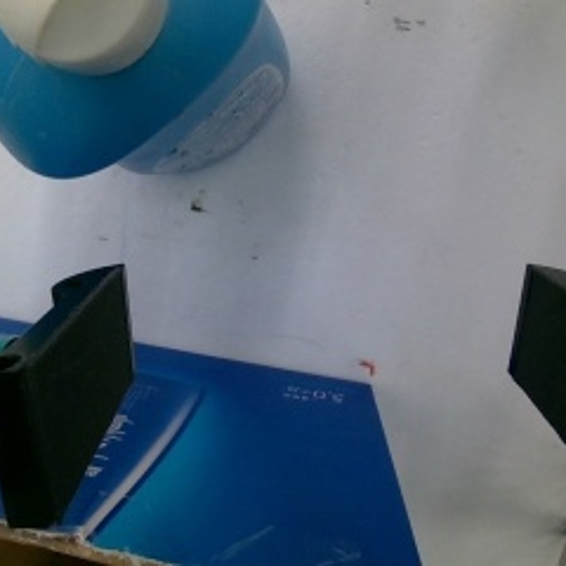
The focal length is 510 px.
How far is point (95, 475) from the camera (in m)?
0.183
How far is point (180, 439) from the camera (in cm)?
21.3
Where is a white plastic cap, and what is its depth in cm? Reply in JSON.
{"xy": [88, 36], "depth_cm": 9.6}
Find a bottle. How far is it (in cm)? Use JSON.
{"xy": [133, 83], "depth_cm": 11.5}
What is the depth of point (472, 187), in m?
0.279
